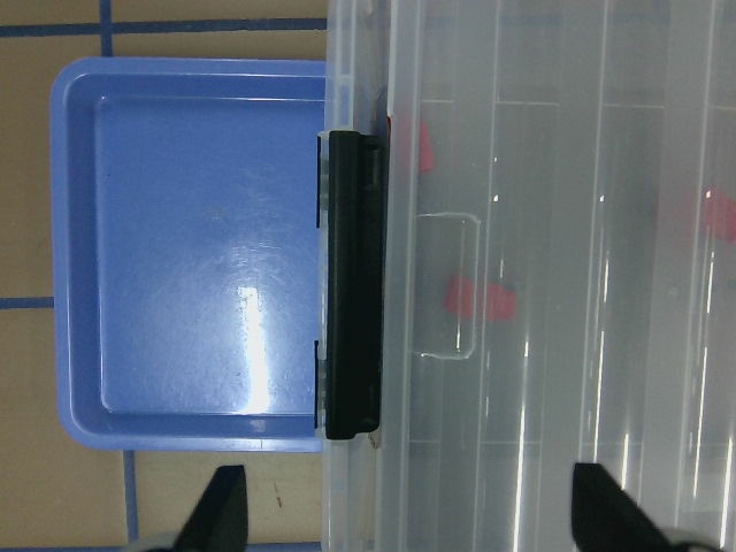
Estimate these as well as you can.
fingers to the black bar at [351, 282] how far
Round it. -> 16 centimetres
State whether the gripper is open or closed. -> Open
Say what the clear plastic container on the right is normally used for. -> It is normally used for storing things.
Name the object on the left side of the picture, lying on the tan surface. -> A blue tray
